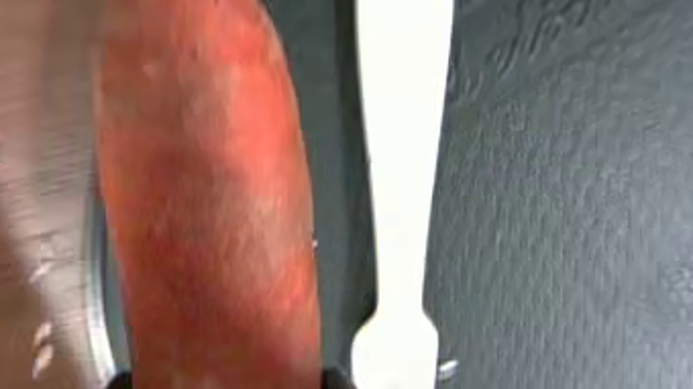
Query: Range to the carrot near column 206, row 212, in centimeters? Reply in plain English.
Result: 7.1cm or so.
Query: Depth of the spot at pixel column 141, row 296 from the viewer, in centimeters? Reply in plain English.
Result: Close to 7.5cm.
Query: Camera-wise, the spot at pixel column 673, row 292 or the spot at pixel column 265, row 51, which is closer? Reply in plain English.
Result: The spot at pixel column 265, row 51 sits closer.
Query: How far into the scene is the spot at pixel column 310, row 82, counting from the camera, in centimeters? Reply in plain English.
Result: Depth: 17.4cm.
Query: Give the depth of the spot at pixel column 641, row 56 relative to the camera. I need it in centimeters. Reply in plain English.
Result: It's roughly 18.1cm from the lens.
Query: whats closer to the camera the spot at pixel column 308, row 92 or the spot at pixel column 602, row 381
Reply in plain English.
Result: The spot at pixel column 308, row 92, by the look of it.
Query: How far would I have to move to get from the spot at pixel column 141, row 296 to the carrot near column 206, row 212 in a straight line, in centimeters? Reply in plain English.
Result: They're about 1.4cm apart.
Query: What is the Euclidean distance between the spot at pixel column 641, row 56 and the spot at pixel column 308, row 92, in centimeters? Reply in plain English.
Result: It comes to 8.5cm.
